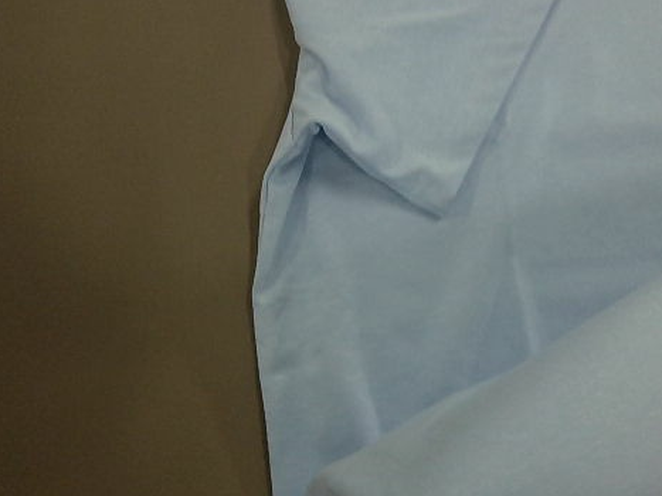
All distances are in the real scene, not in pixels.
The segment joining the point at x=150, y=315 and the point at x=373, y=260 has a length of 11.2 cm.
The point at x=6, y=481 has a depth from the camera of 31.0 cm.
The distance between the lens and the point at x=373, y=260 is 33.1 cm.
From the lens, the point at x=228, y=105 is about 34.1 cm away.
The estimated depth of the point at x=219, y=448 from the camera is 31.6 cm.
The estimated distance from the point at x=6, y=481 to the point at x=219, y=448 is 9.7 cm.
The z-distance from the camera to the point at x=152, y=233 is 33.0 cm.
